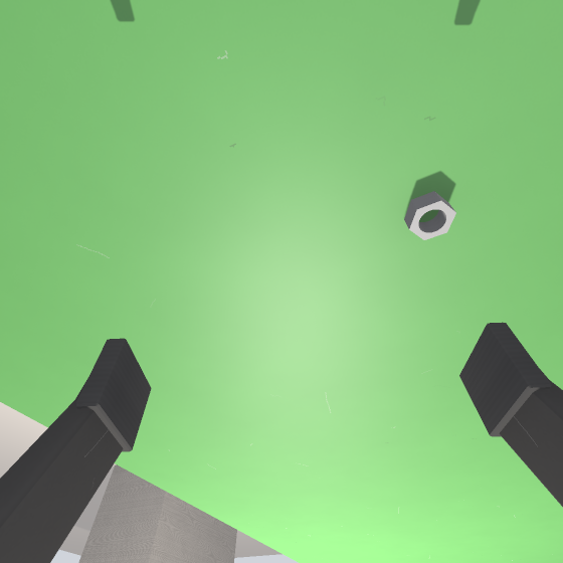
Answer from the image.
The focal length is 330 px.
How far away does the nut seen at (434, 223) sit from the point where this was shot, in m? Digits only. -> 0.17
Depth reading at the point at (497, 15), in m? Digits only. -> 0.12
Of the point at (471, 254) and the point at (390, 491), which sits deeper in the scene? -> point at (390, 491)
From where this photo was taken, how far away is the point at (107, 1), in m? Digits only. -> 0.12
What's the distance from my viewpoint to the point at (257, 55), in m? Digits only. -> 0.13
please estimate depth for the point at (408, 393)
Answer in m. Digits only. -> 0.28
Depth estimate for the point at (531, 59), please. Answer in m. Digits only. -> 0.13
